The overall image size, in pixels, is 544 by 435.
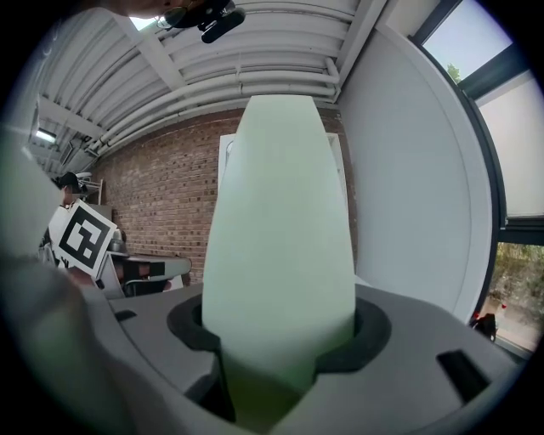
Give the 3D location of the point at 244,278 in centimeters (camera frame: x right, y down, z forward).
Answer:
(-1.4, 2.9, 5.6)

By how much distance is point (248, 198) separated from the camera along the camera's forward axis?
0.068 meters

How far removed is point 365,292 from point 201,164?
5.217 ft

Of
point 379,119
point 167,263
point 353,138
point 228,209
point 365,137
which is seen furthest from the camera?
point 353,138

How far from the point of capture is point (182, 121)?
1243 mm

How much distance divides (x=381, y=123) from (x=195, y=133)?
1.918 metres

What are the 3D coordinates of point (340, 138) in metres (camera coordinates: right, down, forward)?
(0.782, -0.941, 1.303)

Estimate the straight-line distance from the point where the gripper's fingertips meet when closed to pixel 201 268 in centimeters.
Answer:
146.9

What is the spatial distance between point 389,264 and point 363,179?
840mm

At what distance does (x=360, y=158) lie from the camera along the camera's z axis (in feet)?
3.680

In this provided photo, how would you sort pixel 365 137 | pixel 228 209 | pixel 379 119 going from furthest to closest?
pixel 365 137 > pixel 379 119 > pixel 228 209

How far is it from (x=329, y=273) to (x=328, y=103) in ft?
6.820

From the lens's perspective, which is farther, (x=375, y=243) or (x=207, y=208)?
(x=207, y=208)

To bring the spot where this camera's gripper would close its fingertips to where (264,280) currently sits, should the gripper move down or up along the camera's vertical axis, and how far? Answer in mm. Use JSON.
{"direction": "up", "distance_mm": 23}

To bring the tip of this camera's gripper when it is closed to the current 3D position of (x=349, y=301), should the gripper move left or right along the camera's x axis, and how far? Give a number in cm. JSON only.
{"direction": "right", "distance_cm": 4.5}

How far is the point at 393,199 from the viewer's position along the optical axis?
79.9 cm

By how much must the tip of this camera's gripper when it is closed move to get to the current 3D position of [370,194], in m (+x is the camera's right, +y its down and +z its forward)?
(0.920, -0.268, 0.957)

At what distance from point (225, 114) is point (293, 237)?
1.843 metres

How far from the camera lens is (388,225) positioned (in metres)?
0.869

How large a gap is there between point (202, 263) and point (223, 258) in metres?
1.482

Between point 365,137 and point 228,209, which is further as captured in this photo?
point 365,137

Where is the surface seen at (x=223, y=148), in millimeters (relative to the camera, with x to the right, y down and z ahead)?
(-414, -555, 932)

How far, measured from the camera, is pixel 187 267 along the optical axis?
0.187m

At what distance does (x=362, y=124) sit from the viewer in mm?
971

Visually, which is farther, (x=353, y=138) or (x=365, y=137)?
(x=353, y=138)

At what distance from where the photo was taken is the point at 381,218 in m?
0.943

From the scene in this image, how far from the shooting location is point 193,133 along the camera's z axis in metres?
1.246
